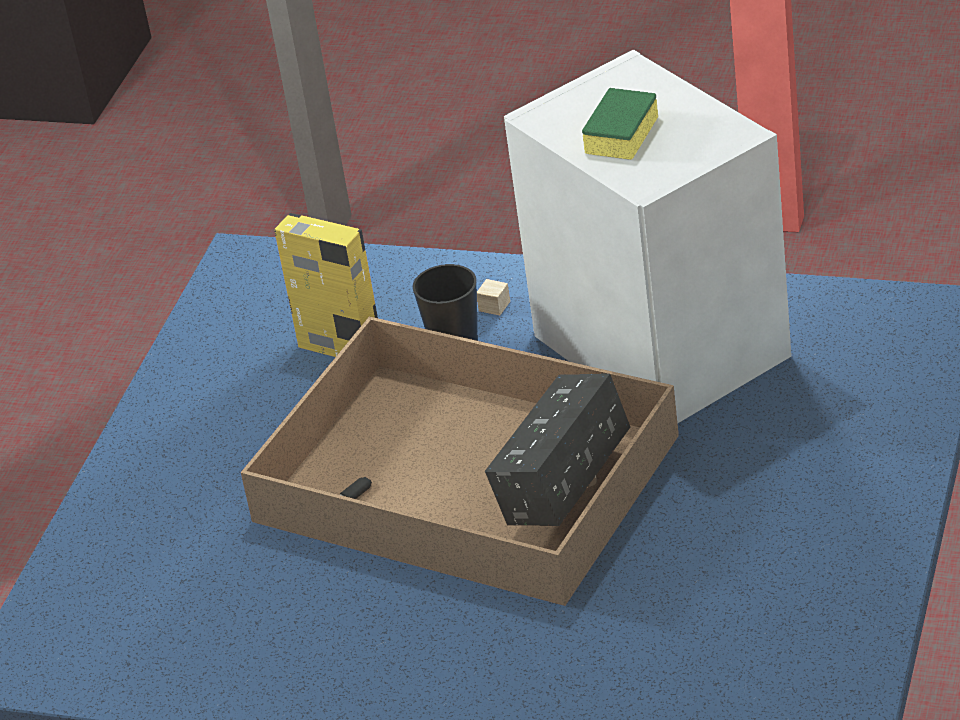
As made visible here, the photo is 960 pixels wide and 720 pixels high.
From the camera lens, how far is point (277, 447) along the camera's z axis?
10.423ft

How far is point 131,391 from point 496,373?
1.510ft

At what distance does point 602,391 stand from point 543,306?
0.780 ft

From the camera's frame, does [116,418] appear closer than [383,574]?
No

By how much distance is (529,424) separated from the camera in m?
3.089

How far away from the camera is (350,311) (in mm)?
3323

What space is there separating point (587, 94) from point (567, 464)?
0.449 m

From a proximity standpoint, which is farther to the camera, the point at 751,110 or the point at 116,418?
the point at 751,110

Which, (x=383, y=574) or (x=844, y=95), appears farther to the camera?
(x=844, y=95)

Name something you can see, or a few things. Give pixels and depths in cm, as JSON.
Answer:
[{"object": "cup", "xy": [448, 300], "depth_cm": 335.0}, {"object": "box", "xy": [558, 450], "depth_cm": 303.2}]

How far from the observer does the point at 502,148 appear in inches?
208.40

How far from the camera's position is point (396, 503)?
316.0 cm

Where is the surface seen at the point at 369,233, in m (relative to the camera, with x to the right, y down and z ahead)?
(-0.204, -0.234, 5.128)

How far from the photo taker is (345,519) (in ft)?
10.125

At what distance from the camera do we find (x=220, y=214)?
523.5cm

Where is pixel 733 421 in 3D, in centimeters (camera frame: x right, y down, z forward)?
(29.3, 7.1, 320.5)

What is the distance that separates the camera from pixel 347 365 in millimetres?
3287

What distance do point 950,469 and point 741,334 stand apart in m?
0.293
